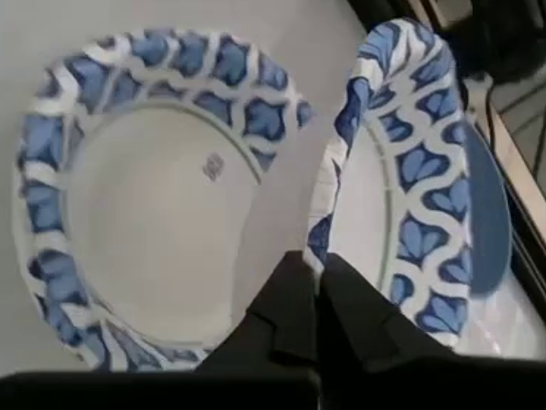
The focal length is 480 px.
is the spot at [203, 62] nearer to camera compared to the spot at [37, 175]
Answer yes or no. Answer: No
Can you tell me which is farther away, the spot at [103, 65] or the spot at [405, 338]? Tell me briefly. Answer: I think the spot at [103, 65].
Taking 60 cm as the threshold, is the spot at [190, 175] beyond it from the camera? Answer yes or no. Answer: No
